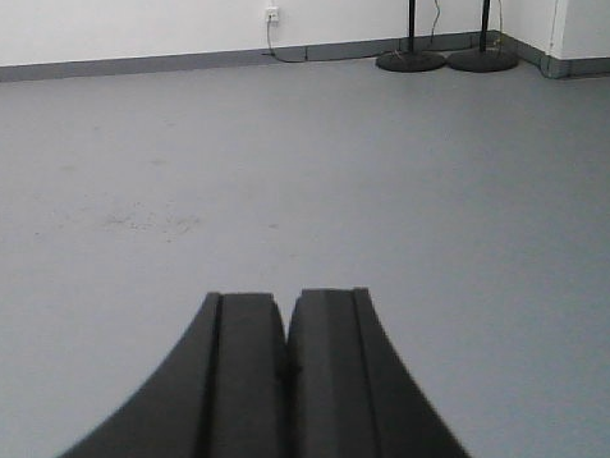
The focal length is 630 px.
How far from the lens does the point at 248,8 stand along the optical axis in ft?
11.438

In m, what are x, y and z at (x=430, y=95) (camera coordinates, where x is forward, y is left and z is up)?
(3.011, -0.605, 0.643)

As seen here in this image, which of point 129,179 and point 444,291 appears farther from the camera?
point 129,179

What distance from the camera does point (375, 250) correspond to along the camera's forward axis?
5.993 ft

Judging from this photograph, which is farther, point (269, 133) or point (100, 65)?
point (100, 65)

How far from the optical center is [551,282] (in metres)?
1.669

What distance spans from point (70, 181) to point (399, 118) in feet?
4.579

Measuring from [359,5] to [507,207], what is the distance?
198.5 centimetres

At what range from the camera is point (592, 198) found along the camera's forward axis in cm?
205.1

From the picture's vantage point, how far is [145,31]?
346.9 centimetres

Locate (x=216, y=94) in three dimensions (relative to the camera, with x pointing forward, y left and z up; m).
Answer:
(3.153, 0.447, 0.686)

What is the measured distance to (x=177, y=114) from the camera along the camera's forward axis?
9.508ft

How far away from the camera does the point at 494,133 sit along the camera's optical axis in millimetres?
2552

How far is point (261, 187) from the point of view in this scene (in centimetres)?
219.7

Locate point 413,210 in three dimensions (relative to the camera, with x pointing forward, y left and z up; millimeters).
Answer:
(2021, -347, 60)

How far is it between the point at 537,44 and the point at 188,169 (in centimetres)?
204.3

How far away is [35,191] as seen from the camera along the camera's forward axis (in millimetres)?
2239

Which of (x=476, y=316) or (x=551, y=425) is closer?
(x=551, y=425)

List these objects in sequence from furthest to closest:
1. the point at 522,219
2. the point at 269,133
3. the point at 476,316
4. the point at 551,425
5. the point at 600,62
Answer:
the point at 600,62 → the point at 269,133 → the point at 522,219 → the point at 476,316 → the point at 551,425

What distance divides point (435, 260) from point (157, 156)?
4.048ft

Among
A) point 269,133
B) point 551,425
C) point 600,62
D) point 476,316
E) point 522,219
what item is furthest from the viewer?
point 600,62

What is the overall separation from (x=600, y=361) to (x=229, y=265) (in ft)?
3.064

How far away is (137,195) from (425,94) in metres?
1.543
